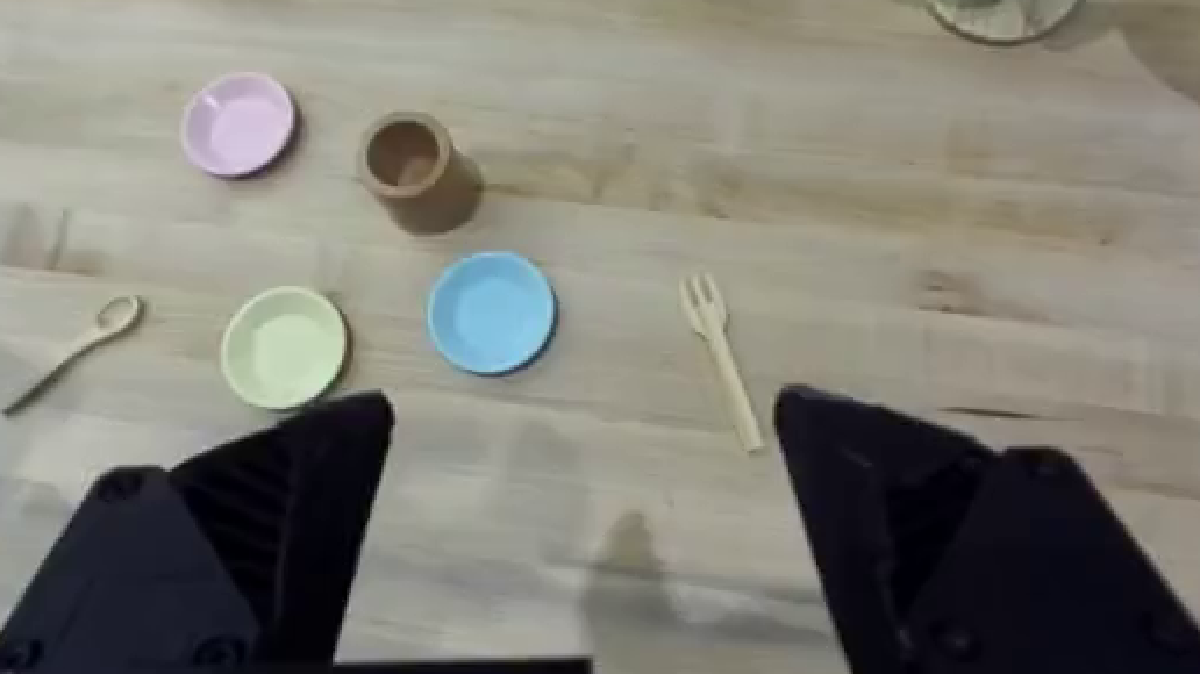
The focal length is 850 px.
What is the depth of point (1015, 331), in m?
0.498
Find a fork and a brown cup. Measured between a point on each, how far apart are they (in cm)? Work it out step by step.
Fork: pixel (701, 300), depth ≈ 52.0 cm
Brown cup: pixel (422, 177), depth ≈ 53.5 cm
Gap in the image plane ≈ 19.0 cm
Depth gap = 53.5 - 52.0 = 1.5 cm
Total distance = √(gap in the image plane² + depth gap²) = √(19.0² + 1.5²) = 19.1 cm
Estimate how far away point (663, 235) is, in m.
0.537
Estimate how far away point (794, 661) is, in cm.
46.2
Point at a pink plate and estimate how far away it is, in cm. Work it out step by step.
Position in the image: (243, 112)
Edge pixels: (182, 124), (294, 124)
Size in pixels = 294 - 182 = 112 px
Real size ≈ 7.8 cm
Depth = focal length × real size / size in pixels = 850 × 7.8 / 112 = 59.2 cm
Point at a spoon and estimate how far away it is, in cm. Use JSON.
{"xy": [117, 317], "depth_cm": 56.0}
